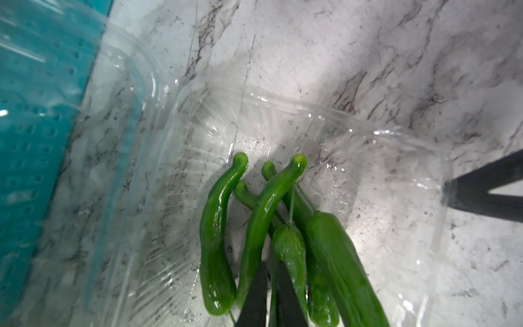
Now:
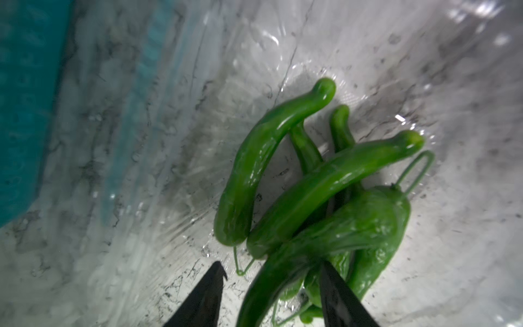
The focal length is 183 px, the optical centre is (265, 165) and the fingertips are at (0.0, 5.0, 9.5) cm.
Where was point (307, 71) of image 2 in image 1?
[248, 144]
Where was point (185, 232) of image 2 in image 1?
[166, 301]
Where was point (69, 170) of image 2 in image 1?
[56, 267]
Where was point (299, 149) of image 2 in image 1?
[244, 202]
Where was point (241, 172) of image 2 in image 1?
[206, 241]
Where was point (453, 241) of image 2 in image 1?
[396, 247]
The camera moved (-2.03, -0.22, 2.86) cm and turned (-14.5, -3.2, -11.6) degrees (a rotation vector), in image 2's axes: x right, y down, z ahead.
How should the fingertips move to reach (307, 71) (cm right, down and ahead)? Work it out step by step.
Match in image 1: (248, 144)
Lens distortion: small
With the camera's turn undone = (248, 144) rotated by (14.5, 3.2, 11.6) degrees = (267, 93)
Parallax in x = 267 − 307 = -40 px
Pixels from centre = 267 − 265 = 2 px
Depth = (focal length × move right − pixels from centre × move ahead) / parallax = (183 × (-2.03) − 2 × 2.86) / (-40) = (-371.49 − 5.72) / (-40) = -377.21 / (-40) = 9.4 cm
Right of the camera ≈ 2.2 cm
Down from the camera ≈ -4.6 cm
From the fingertips = (right, down, depth) − fingertips = (2.2, -4.6, 9.4) − (0.0, 5.0, 9.5) = (2.2, -9.6, -0.1) cm
Between the fingers? no
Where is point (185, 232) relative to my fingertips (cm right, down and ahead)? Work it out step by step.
Match in image 1: (166, 301)
Lens distortion: small, but non-square pixels can throw off triangulation
Estimated depth ≈ 12.5 cm
Right of the camera ≈ -5.5 cm
Down from the camera ≈ 4.3 cm
From the fingertips = (right, down, depth) − fingertips = (-5.5, 4.3, 12.5) − (0.0, 5.0, 9.5) = (-5.5, -0.7, 3.0) cm
Between the fingers? no
